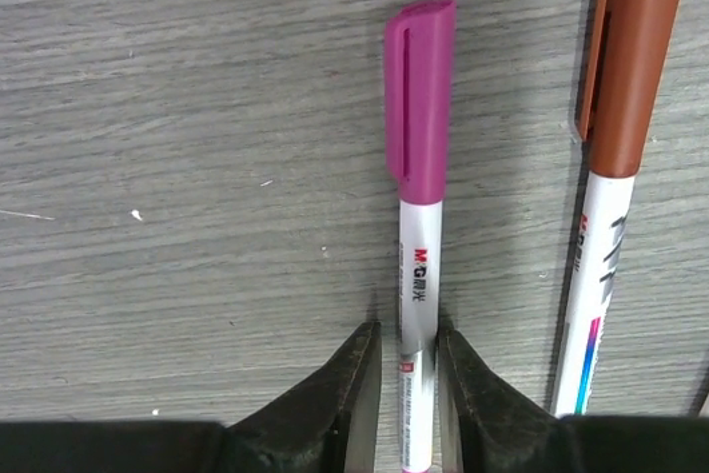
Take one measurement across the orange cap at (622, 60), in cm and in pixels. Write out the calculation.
Physical size: about 1.4 cm
Endpoints: (591, 53), (661, 70)
Apparent size = sqrt((661 - 591)^2 + (70 - 53)^2) = 72 px
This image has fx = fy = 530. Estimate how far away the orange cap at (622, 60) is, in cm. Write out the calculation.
Depth = focal length * physical size / apparent size = 530 * 1.4 / 72 = 10.3 cm
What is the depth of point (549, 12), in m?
0.11
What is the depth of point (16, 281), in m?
0.15
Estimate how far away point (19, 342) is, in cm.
16.0
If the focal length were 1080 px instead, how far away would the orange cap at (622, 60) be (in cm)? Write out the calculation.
Depth = focal length * physical size / apparent size = 1080 * 1.4 / 72 = 21.0 cm
